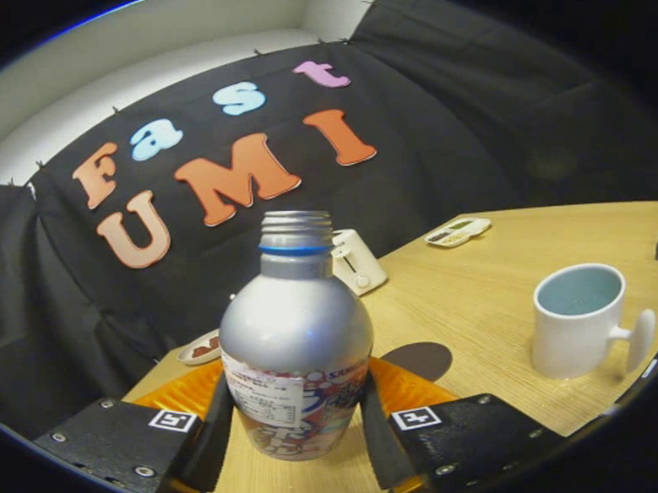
I'd like the distance from the camera to the white boxy appliance at pixel (356, 261).

20.7 inches

What's the range from the camera to the wooden table at pixel (483, 301)?

11.3 inches

depth of point (377, 272)

20.7 inches

How far would I have to move to get from the round dark brown coaster at pixel (422, 359) to point (288, 149) in a straight line?

27.1 inches

The round dark brown coaster at pixel (422, 359) or the silver metal bottle at pixel (295, 327), which one's closer?

The silver metal bottle

Depth of point (100, 343) from the viewer?

24.7 inches

Which one is closer to the lens, point (288, 149) or point (414, 273), in this image?

Point (414, 273)

Please tell me the depth of point (231, 287) as seen from the camera.

29.9 inches

